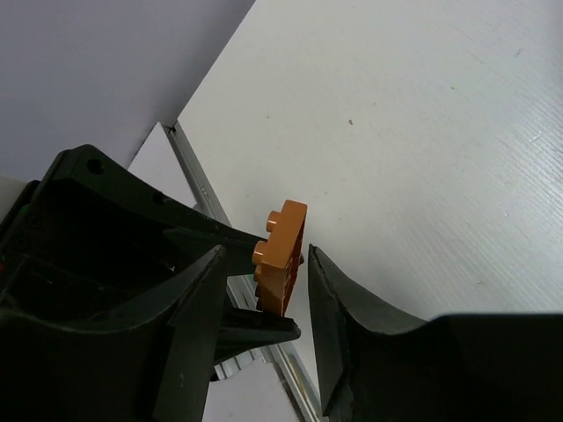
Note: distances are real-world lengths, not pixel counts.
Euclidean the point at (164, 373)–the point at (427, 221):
29.2 centimetres
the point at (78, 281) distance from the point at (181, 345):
7.8 centimetres
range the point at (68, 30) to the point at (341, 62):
35.3 centimetres
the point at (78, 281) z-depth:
13.3 centimetres
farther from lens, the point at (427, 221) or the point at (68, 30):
The point at (68, 30)
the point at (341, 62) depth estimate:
38.2 centimetres
